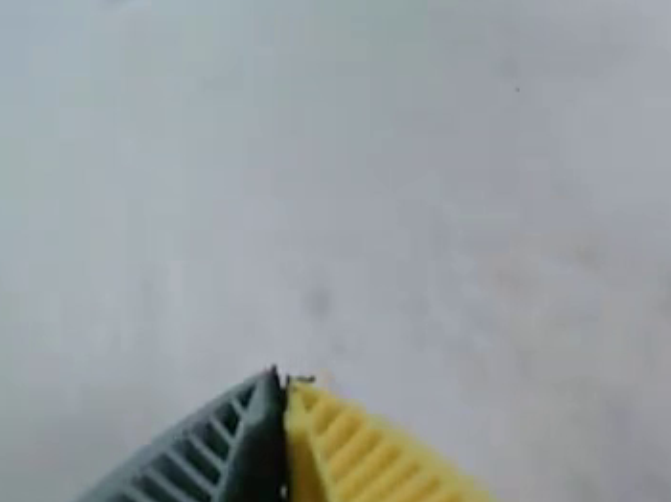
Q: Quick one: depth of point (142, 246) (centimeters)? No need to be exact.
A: The depth is 23 centimeters.
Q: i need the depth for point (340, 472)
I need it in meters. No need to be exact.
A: It's 0.11 meters away.
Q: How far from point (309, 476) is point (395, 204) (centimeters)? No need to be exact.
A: roughly 12 centimeters
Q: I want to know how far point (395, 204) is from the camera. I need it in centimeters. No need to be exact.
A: Its depth is about 23 centimeters.
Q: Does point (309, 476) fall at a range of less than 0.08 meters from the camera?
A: nope
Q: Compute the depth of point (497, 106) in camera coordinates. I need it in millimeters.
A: Roughly 241 millimeters.
